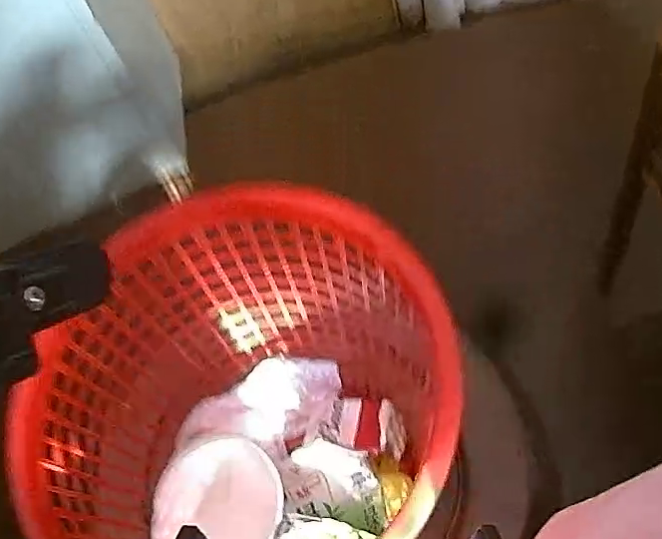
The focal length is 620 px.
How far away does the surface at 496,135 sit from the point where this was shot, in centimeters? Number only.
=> 108.3
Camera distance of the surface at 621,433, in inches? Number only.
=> 28.9
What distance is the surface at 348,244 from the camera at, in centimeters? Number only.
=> 28.0
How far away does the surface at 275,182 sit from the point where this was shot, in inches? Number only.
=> 43.4
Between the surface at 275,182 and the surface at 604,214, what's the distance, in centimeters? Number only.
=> 57.0
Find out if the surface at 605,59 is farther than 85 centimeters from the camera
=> Yes
